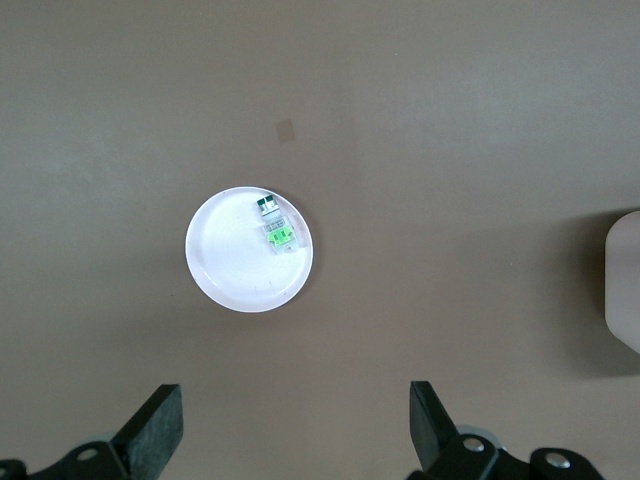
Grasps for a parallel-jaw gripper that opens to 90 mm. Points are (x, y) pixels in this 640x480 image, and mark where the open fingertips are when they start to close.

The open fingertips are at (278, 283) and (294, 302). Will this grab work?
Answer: Yes

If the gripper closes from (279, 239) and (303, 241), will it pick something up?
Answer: No

